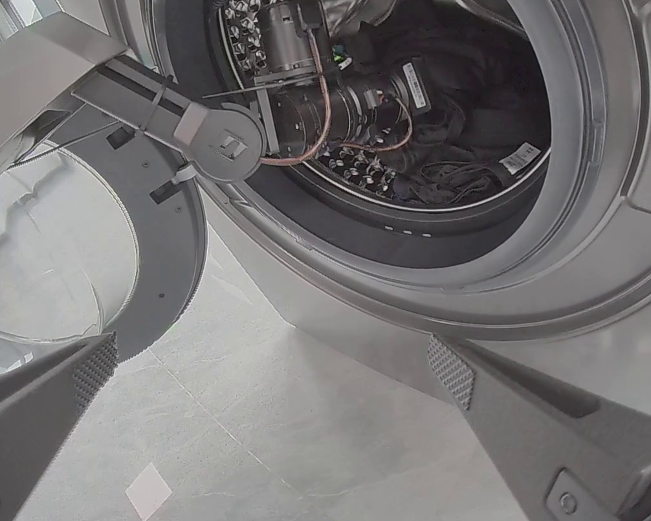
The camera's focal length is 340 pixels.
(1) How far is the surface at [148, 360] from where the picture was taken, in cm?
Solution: 76.5 cm.
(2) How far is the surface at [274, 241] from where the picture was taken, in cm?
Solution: 40.8 cm.
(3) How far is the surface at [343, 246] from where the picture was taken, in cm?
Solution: 33.5 cm.
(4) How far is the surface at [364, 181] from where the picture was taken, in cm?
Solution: 35.7 cm.
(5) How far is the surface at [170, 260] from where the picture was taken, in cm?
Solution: 37.8 cm.
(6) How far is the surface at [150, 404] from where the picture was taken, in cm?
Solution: 67.4 cm.
